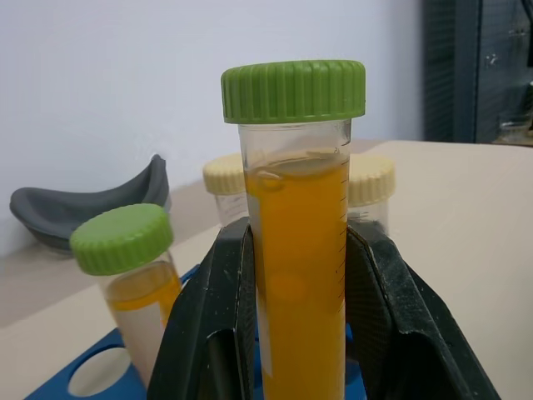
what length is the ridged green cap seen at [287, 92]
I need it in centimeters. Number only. 3
